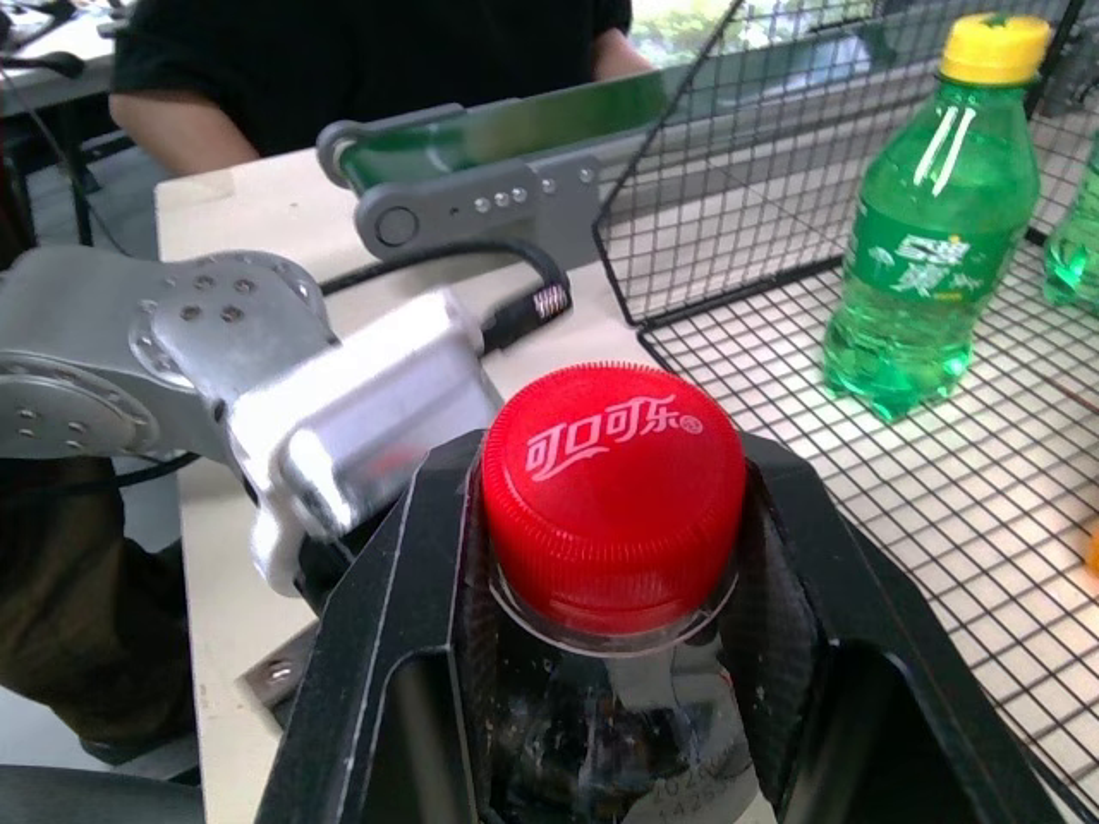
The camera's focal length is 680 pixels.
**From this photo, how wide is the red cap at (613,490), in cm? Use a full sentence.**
Measured across, the red cap at (613,490) comes to 2.8 centimetres.

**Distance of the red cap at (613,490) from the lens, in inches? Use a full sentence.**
Along the camera's viewing axis, the red cap at (613,490) is 2.8 inches out.

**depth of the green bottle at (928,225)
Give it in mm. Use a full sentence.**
The green bottle at (928,225) is at a depth of 245 millimetres.

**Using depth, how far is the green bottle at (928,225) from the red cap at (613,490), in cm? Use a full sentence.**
The 3D distance between the green bottle at (928,225) and the red cap at (613,490) comes to 23.2 centimetres.

